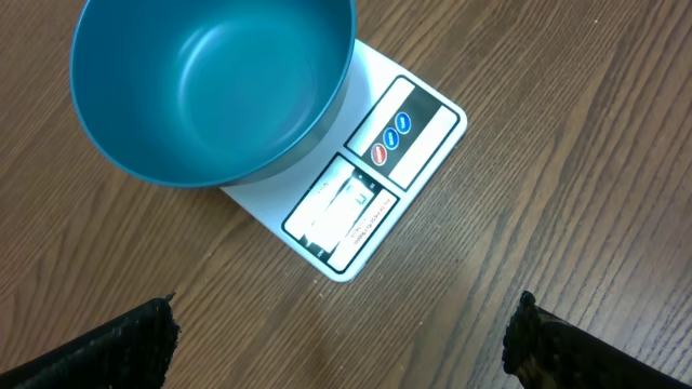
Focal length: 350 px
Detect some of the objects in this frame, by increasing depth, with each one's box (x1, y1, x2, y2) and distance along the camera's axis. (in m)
1. white digital kitchen scale: [223, 40, 467, 282]; 0.251 m
2. blue bowl: [70, 0, 356, 187]; 0.260 m

